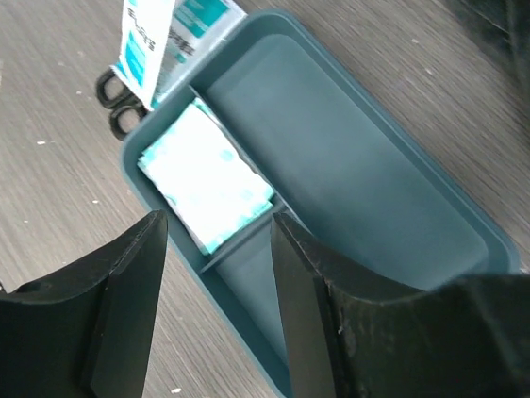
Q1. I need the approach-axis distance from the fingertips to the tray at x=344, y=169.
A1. 7.5 cm

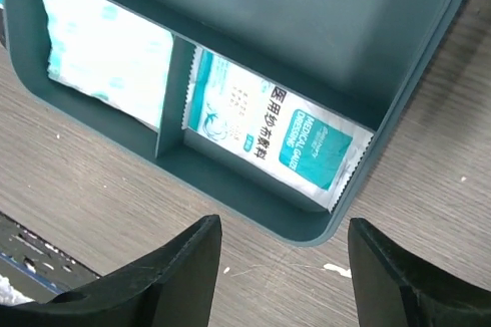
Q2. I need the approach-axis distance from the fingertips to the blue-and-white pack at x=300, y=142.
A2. 5.9 cm

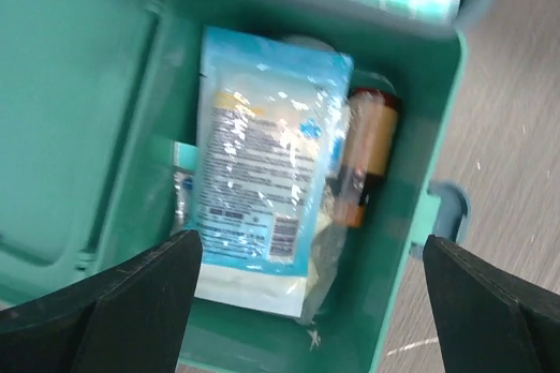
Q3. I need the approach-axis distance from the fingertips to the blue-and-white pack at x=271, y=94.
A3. 13.2 cm

